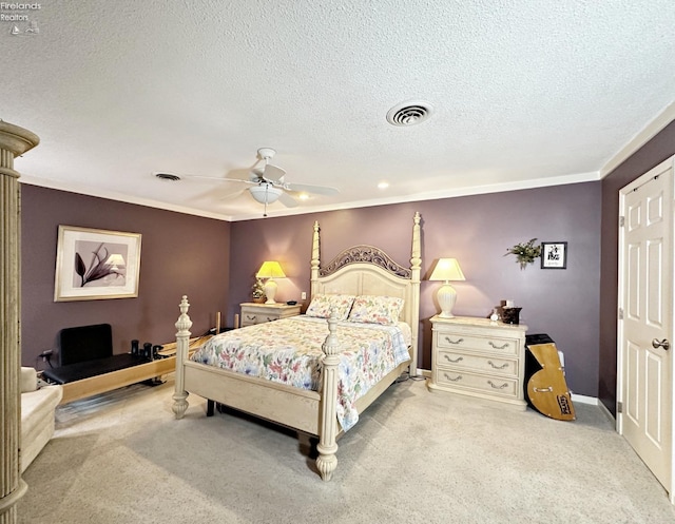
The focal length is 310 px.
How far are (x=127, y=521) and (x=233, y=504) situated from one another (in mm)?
562

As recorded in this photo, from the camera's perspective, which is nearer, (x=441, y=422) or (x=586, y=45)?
(x=586, y=45)

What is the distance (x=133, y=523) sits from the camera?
168cm

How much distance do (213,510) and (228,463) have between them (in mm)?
441

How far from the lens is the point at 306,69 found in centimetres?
164

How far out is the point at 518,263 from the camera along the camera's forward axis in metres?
3.64

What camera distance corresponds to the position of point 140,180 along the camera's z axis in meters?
3.70

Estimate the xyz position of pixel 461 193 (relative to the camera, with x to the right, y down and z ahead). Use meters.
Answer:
(1.60, -0.89, 3.96)

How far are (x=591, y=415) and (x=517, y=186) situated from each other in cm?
251

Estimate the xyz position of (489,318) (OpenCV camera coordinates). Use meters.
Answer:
(1.84, 0.69, 3.69)

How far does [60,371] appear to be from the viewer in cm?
311

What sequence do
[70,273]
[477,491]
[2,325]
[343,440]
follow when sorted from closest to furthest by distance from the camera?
[2,325] < [477,491] < [343,440] < [70,273]

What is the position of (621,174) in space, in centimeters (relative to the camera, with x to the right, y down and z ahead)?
(259, -80, 279)

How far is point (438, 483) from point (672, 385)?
63.4 inches

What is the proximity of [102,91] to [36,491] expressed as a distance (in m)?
2.51

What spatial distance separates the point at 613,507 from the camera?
1837 millimetres

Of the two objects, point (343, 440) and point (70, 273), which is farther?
point (70, 273)

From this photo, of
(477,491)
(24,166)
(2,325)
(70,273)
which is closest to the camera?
(2,325)

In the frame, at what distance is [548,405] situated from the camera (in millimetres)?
2969

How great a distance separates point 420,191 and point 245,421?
11.0 feet

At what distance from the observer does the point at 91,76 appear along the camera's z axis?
1.72 m

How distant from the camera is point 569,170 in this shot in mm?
3219

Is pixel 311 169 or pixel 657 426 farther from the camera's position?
pixel 311 169
